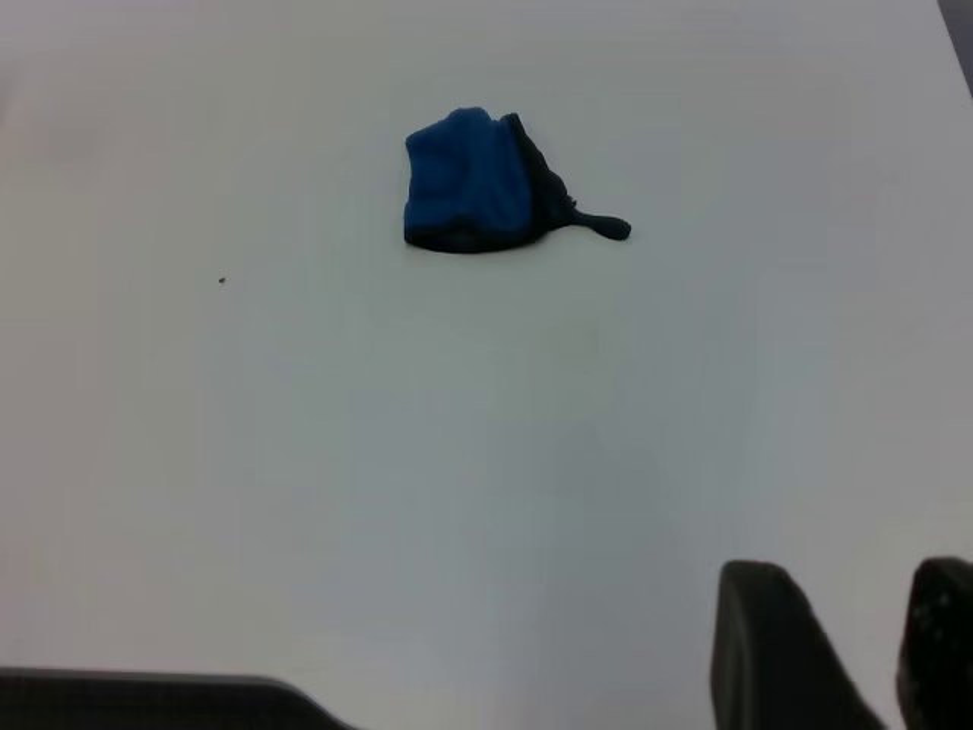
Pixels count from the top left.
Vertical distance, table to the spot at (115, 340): 0.0 cm
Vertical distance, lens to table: 47.0 cm
